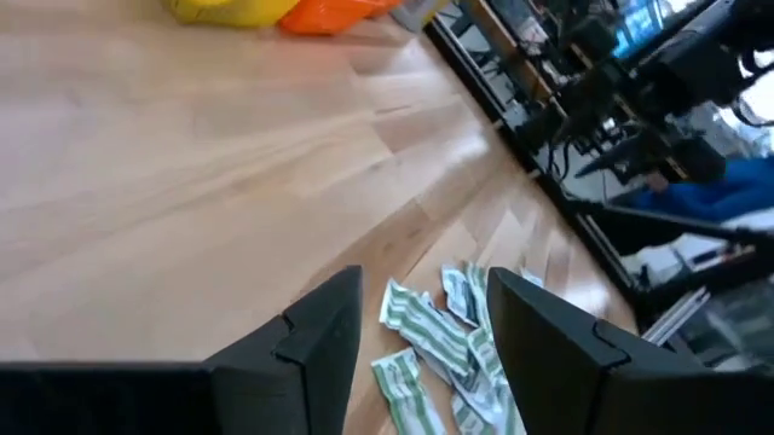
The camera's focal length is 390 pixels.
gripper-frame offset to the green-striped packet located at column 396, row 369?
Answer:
0.3 inches left, then 4.3 inches down, then 3.7 inches forward.
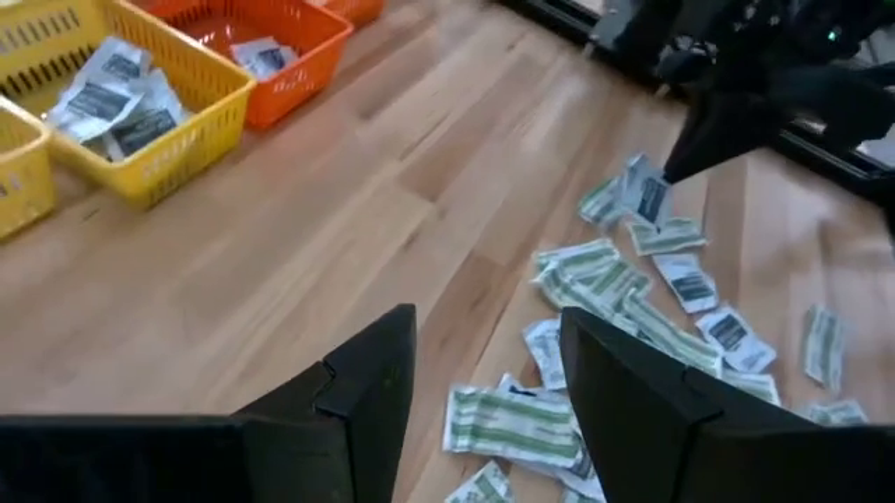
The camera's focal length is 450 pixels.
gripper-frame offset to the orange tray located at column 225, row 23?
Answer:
8.5 inches left, then 4.5 inches up, then 14.2 inches forward.
